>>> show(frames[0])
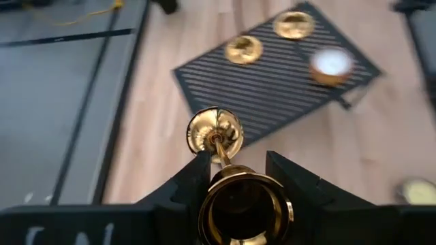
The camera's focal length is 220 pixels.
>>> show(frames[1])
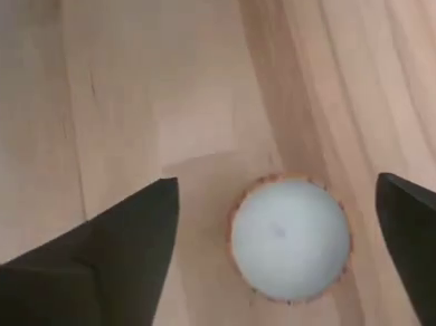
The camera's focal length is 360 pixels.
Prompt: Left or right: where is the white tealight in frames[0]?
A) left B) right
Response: B

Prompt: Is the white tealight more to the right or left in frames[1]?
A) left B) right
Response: B

